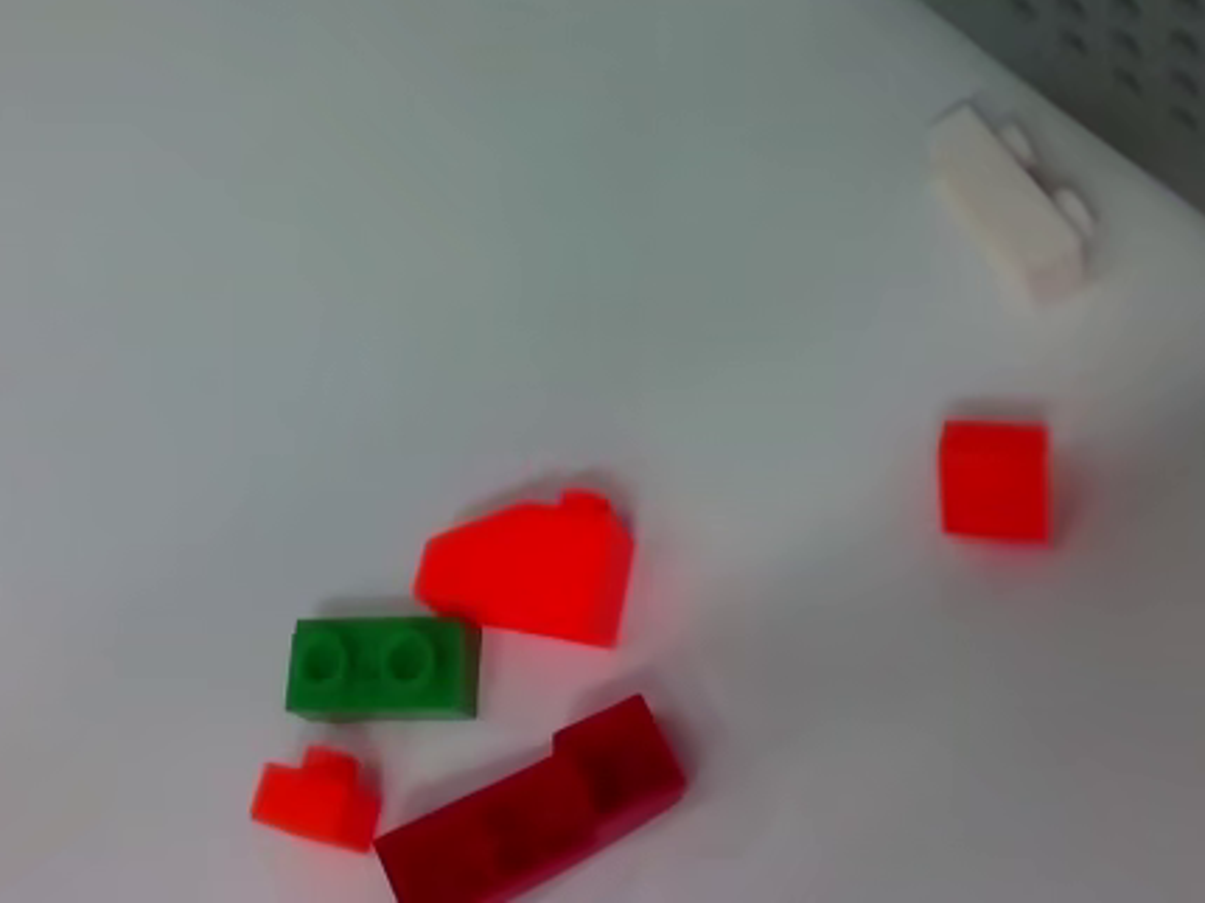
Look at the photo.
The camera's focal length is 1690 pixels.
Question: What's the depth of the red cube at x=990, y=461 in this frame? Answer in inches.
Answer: 10

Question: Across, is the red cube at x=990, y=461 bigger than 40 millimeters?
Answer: no

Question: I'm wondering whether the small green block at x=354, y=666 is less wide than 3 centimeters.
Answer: yes

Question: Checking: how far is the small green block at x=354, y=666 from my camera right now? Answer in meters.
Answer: 0.29

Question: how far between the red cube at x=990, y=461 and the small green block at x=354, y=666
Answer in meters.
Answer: 0.11

